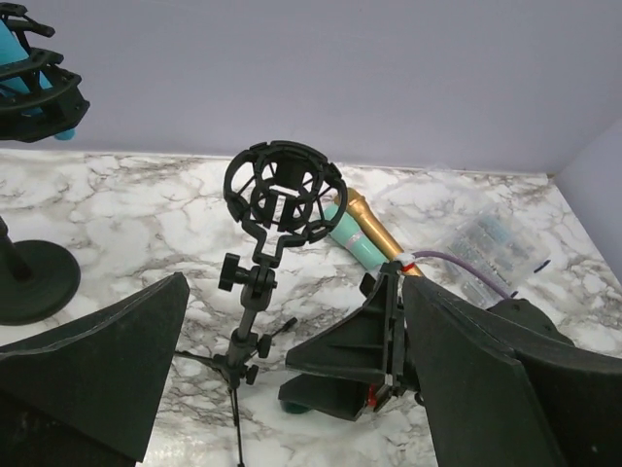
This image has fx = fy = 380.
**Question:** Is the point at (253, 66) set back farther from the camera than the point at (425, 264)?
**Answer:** no

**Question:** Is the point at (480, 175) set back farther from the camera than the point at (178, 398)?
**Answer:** yes

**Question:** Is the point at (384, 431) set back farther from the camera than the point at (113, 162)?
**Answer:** no

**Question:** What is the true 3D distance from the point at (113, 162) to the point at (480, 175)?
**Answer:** Roughly 715 millimetres in a straight line.

